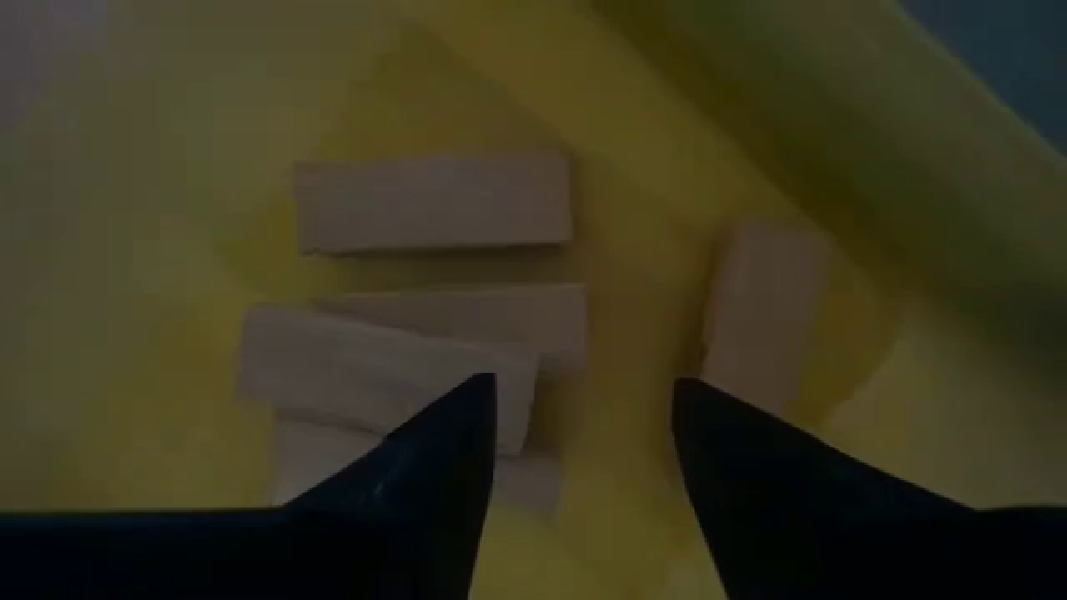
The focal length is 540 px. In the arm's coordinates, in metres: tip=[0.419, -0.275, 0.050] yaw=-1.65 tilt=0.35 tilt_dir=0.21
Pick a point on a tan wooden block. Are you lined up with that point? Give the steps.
Tan wooden block: at (524, 315)
Spot straight below the gripper: (591, 368)
Offset right in the picture ≈ -0.017 m
Offset up in the picture ≈ 0.014 m
Picture right, in the arm's axes = (cos(yaw), sin(yaw)) = (cos(-1.65), sin(-1.65)) = (-0.079, -0.997)
Picture up, in the arm's axes = (-sin(yaw), cos(yaw)) = (0.997, -0.079)
Move = offset right · picture right + offset up · picture up = -0.017 · (-0.079, -0.997) + 0.014 · (0.997, -0.079) = (0.015, 0.016) m
Goal = tip + move = (0.419, -0.275) + (0.015, 0.016) = (0.434, -0.259) m
Length of the move = √(0.015² + 0.016²) = 0.022 m
Lined up (within 0.02 m)? 0.022 ≥ 0.02, so no
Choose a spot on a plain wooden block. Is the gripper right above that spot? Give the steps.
Plain wooden block: at (442, 200)
Spot straight below the gripper: (591, 368)
Offset right in the picture ≈ -0.040 m
Offset up in the picture ≈ 0.044 m
Picture right, in the arm's axes = (cos(yaw), sin(yaw)) = (cos(-1.65), sin(-1.65)) = (-0.079, -0.997)
Picture up, in the arm's axes = (-sin(yaw), cos(yaw)) = (0.997, -0.079)
Move = offset right · picture right + offset up · picture up = -0.040 · (-0.079, -0.997) + 0.044 · (0.997, -0.079) = (0.047, 0.036) m
Goal = tip + move = (0.419, -0.275) + (0.047, 0.036) = (0.466, -0.239) m
Length of the move = √(0.047² + 0.036²) = 0.059 m
Lined up (within 0.02 m)? 0.059 ≥ 0.02, so no
